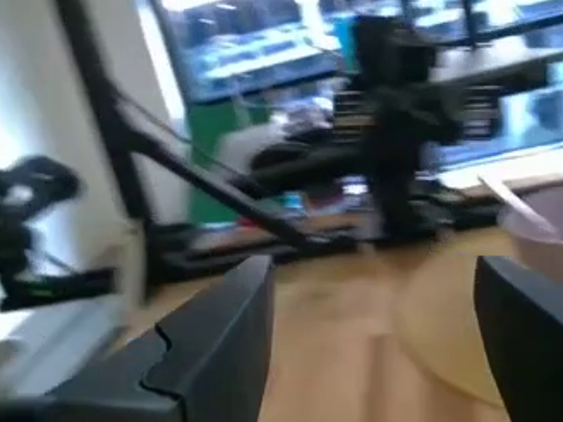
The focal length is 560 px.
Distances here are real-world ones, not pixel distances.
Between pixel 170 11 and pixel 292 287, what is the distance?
3.25 m

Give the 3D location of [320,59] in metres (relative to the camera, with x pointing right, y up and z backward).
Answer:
(0.248, 0.958, -3.474)

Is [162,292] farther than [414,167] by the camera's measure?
Yes

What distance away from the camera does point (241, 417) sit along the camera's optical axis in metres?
0.08

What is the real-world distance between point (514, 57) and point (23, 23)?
234.4 cm

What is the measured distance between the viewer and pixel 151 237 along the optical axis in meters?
0.80

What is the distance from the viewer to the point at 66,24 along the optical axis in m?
0.71

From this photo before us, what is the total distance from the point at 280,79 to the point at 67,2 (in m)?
2.94

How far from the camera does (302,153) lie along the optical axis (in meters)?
1.08

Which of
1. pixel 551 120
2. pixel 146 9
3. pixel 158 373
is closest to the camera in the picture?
pixel 158 373

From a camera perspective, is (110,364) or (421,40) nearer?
(110,364)

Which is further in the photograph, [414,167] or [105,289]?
[105,289]

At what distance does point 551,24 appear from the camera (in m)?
3.04

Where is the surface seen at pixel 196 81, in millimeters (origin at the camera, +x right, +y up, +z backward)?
(-549, 853, -3691)

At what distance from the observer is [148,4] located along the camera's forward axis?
3.52 meters

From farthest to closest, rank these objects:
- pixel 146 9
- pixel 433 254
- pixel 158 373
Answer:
pixel 146 9 → pixel 433 254 → pixel 158 373

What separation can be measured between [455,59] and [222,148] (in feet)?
2.08

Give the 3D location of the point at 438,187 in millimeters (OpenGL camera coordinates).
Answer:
(230, 34, -801)

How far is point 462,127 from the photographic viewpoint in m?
0.56

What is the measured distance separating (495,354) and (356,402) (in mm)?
391

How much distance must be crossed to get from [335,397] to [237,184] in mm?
656

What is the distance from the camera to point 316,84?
353.1 centimetres

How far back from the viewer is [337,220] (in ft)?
2.76
